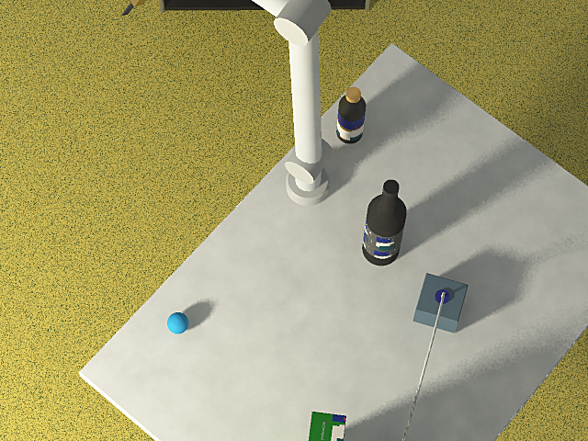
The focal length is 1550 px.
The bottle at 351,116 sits 3.14 m from the camera.
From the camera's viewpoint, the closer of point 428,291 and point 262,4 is point 262,4.
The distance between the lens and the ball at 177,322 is 3.04 m.
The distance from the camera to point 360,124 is 3.19 m.
